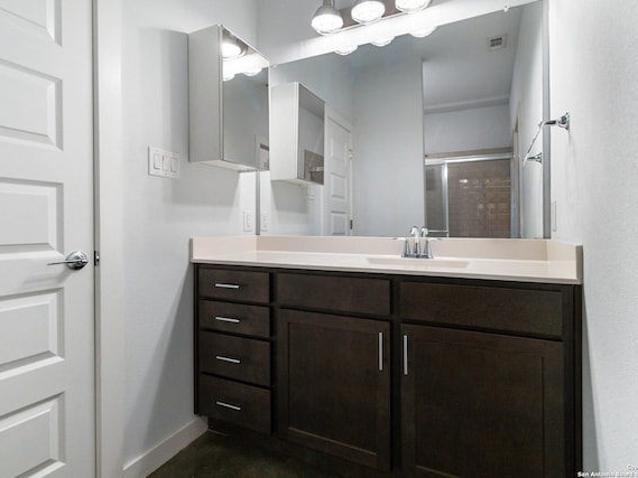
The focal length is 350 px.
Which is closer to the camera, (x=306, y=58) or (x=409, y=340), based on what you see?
(x=409, y=340)

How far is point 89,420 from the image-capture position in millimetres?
1265

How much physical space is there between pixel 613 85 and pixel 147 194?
1544mm

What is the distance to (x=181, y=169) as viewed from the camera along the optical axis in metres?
1.65

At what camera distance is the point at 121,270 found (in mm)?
1363

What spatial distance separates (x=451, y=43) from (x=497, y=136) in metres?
0.52

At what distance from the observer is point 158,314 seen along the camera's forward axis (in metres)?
1.54

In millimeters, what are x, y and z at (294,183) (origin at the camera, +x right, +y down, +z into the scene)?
(-150, -340, 2127)

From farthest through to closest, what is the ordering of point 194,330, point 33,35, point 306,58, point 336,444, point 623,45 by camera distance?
point 306,58 → point 194,330 → point 336,444 → point 33,35 → point 623,45

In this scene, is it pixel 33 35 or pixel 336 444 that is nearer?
pixel 33 35

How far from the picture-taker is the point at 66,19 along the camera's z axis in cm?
118

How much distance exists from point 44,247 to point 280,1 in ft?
6.13

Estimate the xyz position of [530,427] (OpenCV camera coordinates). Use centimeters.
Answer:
(65, 57, 108)

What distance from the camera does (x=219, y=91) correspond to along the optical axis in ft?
5.29

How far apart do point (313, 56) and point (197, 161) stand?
93 cm

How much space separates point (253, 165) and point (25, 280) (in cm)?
108

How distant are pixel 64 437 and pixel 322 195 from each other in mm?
1528

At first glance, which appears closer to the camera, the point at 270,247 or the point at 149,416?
the point at 149,416

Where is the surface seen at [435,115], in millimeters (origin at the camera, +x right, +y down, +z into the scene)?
(572, -606, 1730)

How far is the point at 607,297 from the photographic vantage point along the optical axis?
0.81 meters

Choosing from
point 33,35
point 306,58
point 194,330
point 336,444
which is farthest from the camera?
point 306,58

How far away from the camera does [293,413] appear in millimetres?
1443

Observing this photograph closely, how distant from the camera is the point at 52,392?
116 centimetres
